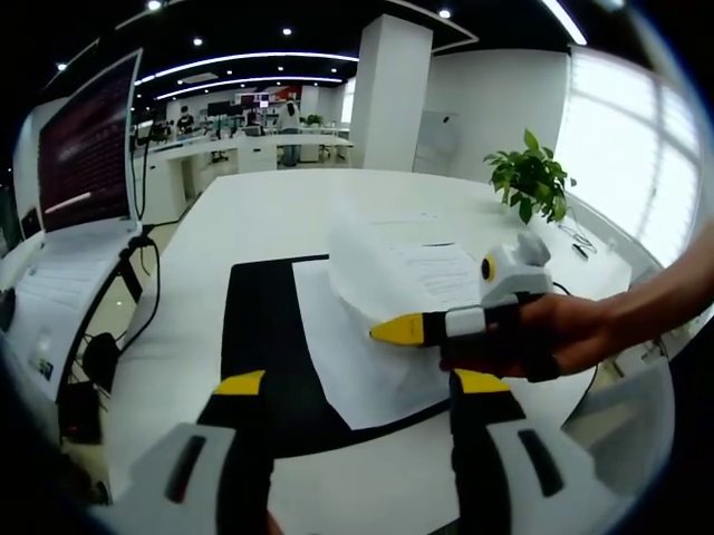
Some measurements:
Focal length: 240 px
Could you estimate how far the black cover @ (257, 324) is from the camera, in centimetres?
About 28.5 centimetres.
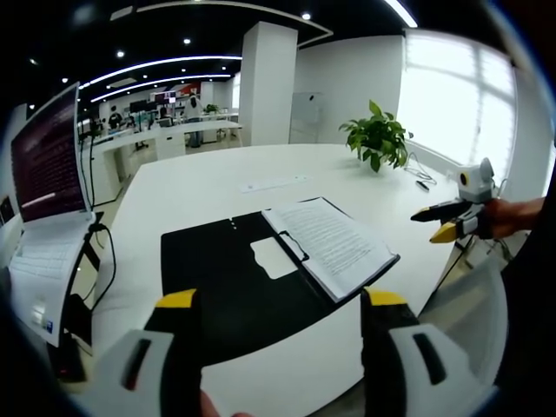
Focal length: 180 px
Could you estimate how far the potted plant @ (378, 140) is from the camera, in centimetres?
About 78.3 centimetres.
